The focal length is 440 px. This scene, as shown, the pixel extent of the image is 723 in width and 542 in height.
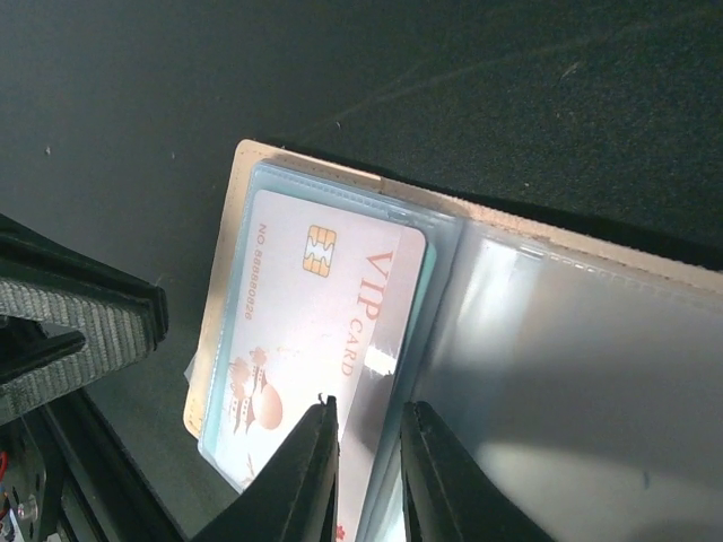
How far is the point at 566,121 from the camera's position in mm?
85

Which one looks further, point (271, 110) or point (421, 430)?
point (271, 110)

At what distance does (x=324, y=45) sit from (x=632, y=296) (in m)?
0.101

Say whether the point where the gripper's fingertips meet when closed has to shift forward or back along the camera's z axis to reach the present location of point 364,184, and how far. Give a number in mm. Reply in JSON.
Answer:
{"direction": "forward", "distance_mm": 19}

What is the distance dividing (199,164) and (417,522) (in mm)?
139

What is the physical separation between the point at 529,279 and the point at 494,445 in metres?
0.035

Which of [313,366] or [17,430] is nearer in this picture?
[313,366]

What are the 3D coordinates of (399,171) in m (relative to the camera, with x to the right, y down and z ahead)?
(0.010, -0.025, 0.109)

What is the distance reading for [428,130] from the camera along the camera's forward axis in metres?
0.104

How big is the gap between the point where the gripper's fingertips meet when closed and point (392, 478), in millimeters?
19

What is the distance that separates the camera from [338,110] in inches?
4.78

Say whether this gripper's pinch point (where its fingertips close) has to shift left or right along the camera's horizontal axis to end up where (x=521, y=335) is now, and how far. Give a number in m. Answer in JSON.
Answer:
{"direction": "right", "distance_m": 0.029}

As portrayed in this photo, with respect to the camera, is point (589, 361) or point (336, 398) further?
point (336, 398)

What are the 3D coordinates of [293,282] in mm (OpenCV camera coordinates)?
(-17, 3, 116)

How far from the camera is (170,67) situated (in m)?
0.179

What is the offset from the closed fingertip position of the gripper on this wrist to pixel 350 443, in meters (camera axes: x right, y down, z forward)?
(-0.004, 0.008, 0.011)

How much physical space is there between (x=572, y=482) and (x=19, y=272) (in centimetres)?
12.7

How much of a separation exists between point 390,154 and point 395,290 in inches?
1.42

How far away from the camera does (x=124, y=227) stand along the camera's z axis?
205mm

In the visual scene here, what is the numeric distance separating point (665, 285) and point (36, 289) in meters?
0.130

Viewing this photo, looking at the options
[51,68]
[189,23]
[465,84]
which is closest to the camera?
[465,84]

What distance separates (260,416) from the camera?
12.5 centimetres

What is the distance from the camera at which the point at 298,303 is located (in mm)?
115

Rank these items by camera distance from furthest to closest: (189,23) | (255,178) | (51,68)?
(51,68)
(189,23)
(255,178)

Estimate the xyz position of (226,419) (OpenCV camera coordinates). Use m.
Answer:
(-0.040, 0.045, 0.135)

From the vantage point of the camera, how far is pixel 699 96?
2.82 inches

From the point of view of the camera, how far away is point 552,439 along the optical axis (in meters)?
0.082
